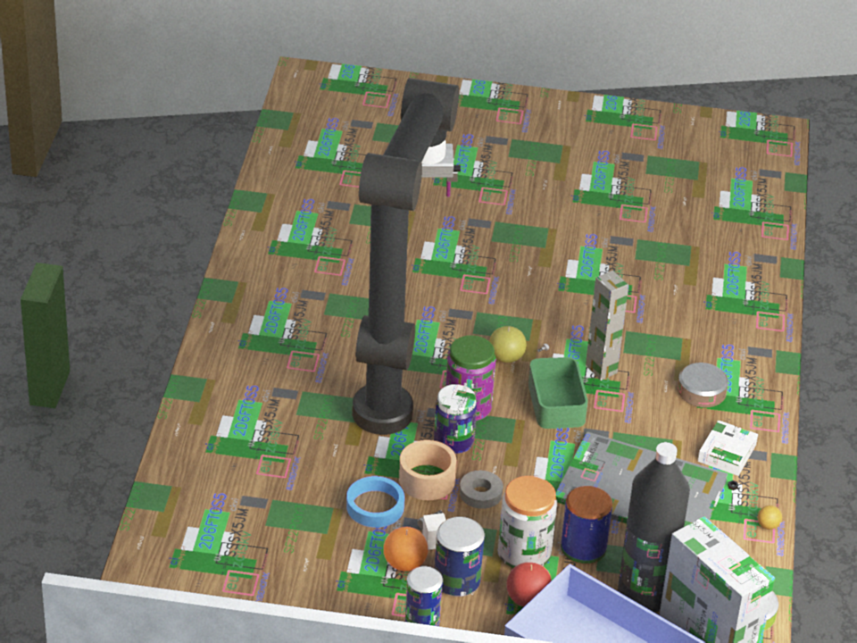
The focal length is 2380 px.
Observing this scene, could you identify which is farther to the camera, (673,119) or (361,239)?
(673,119)

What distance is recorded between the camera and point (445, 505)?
3.892m

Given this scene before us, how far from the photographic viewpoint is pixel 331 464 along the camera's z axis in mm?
3952

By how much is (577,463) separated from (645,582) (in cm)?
33.4

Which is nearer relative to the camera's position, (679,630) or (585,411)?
(679,630)

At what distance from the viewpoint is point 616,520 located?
3881 millimetres

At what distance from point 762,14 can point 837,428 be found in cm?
136.8

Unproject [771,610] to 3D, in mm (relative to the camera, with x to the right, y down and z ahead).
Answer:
(533, 449, 3698)

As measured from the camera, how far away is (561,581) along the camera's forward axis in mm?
3705

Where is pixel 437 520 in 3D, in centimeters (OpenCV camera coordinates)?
(1.5, 31.8, 380.6)

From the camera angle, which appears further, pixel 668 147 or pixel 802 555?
pixel 802 555

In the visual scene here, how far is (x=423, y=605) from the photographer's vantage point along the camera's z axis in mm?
3583

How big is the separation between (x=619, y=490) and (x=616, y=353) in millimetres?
304

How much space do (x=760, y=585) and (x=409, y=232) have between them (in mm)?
1193

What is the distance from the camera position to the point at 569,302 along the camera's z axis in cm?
430.2

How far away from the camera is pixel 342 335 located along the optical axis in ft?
13.793

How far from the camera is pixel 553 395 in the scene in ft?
13.465
